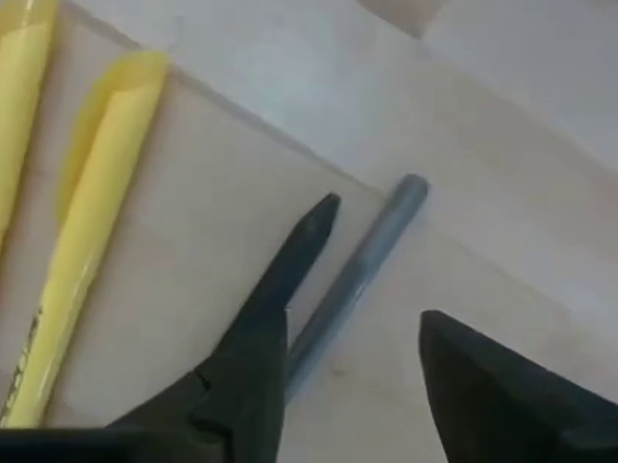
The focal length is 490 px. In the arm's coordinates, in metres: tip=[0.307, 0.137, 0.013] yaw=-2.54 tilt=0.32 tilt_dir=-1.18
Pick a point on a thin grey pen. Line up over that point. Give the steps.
Thin grey pen: at (326, 322)
Going straight down, the gripper lands at: (342, 310)
Offset right in the image ≈ -0.004 m
Offset up in the image ≈ -0.003 m
Image right, in the arm's axes = (cos(yaw), sin(yaw)) = (cos(-2.54), sin(-2.54)) = (-0.824, -0.566)
Image up, in the arm's axes = (-sin(yaw), cos(yaw)) = (0.566, -0.824)
Move = offset right × image right + offset up × image up = -0.004 × (-0.824, -0.566) + (-0.003) × (0.566, -0.824) = (0.002, 0.005) m
Goal = tip + move = (0.307, 0.137) + (0.002, 0.005) = (0.309, 0.142) m
Distance to move = √(0.002² + 0.005²) = 0.005 m
Already lined up (within 0.02 m)? 0.005 < 0.02, so yes
